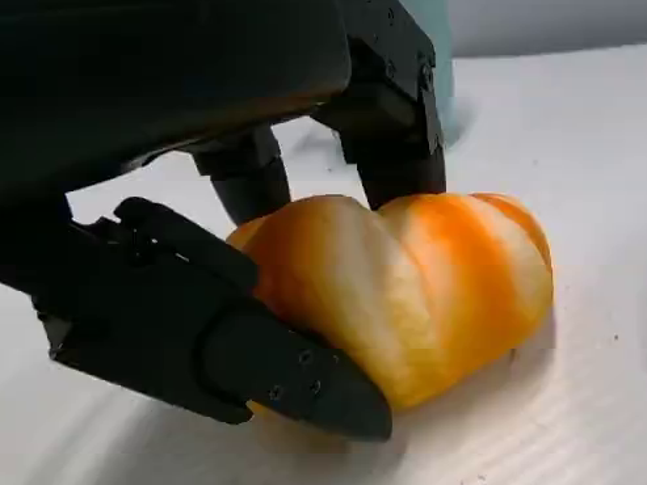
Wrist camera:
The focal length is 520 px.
Query: When you look at this photo, can you tell me which of the two, point <181, 193> or point <352, 338>, is positioned farther away from the camera that took it?
Result: Point <181, 193>.
Query: Estimate how far from the lens point <579, 42> is. Measure in cm. No need to be exact.
Result: 32 cm.
Query: Would you say point <479, 45> sits under 14 cm away from the camera?
Result: No.
Query: What's the camera's distance to point <603, 456>? Measure in cm. No need to be exact.
Result: 11 cm.
Query: the depth at point <553, 323>? Measure in cm. No need to be exact.
Result: 14 cm.
Query: Checking: how far is point <563, 62> from my camera right now? Measure in cm. No need to be exact.
Result: 30 cm.
Query: Say how far point <181, 193> is from point <553, 323>. Measure in cm. No need to be exact.
Result: 19 cm.
